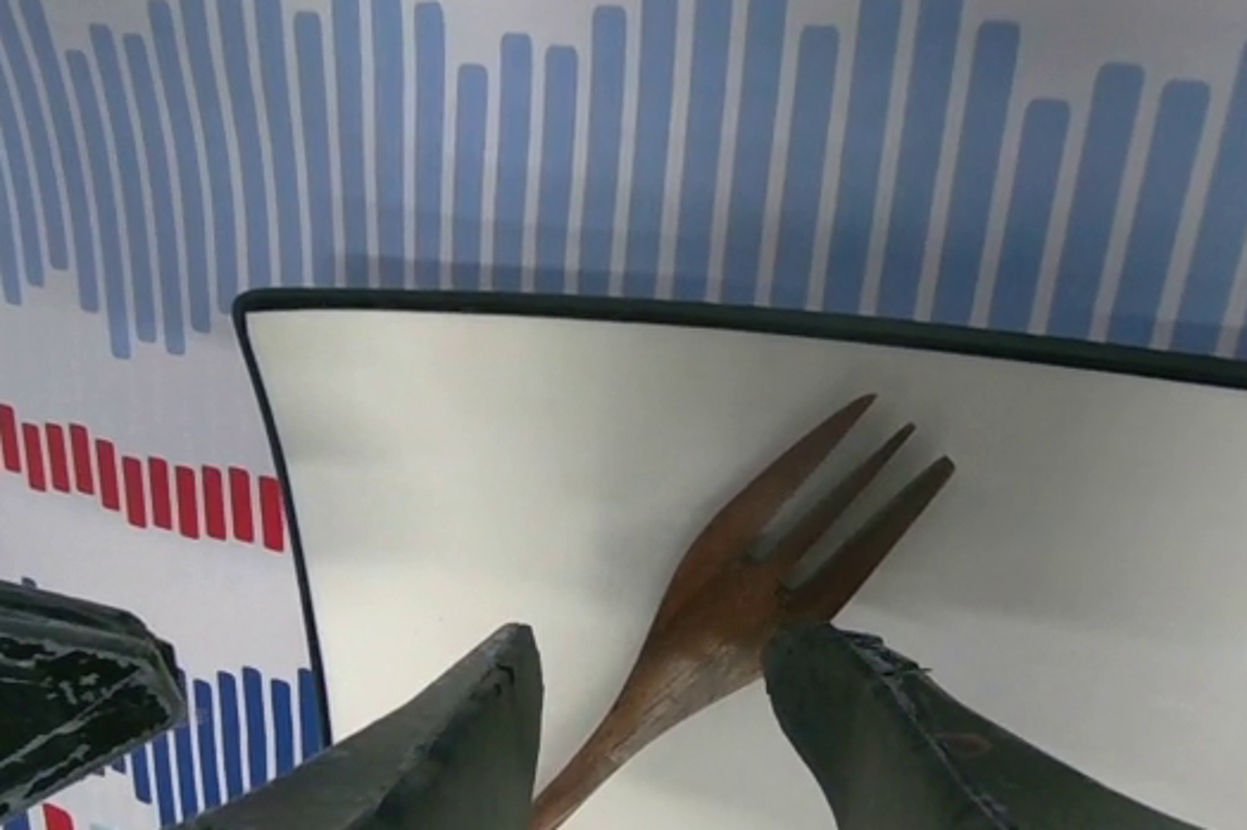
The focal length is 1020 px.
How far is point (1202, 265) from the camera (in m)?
0.13
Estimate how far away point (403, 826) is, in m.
0.08
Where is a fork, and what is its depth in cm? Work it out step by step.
Location: (736, 595)
Edges: (666, 586), (757, 677)
Size in the image = sqrt((757 - 666)**2 + (677 - 586)**2) = 129 px
Actual size ~ 2.1 cm
Depth = focal length * actual size / size in the image = 1020 * 2.1 / 129 = 16.6 cm
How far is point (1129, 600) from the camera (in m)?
0.14
